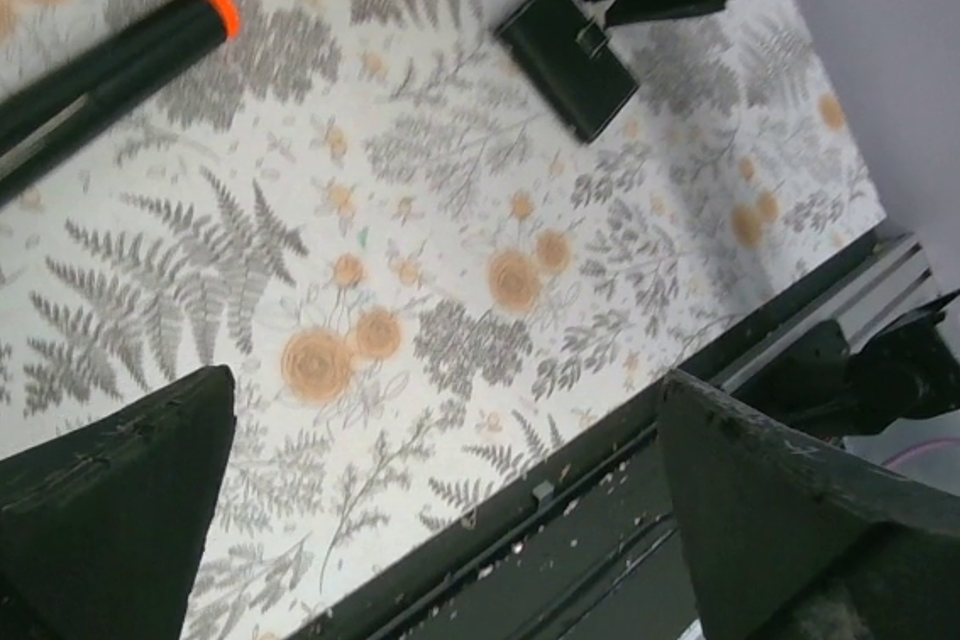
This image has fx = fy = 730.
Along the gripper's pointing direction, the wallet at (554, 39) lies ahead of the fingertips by 39 cm.
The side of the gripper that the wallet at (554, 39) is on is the right.
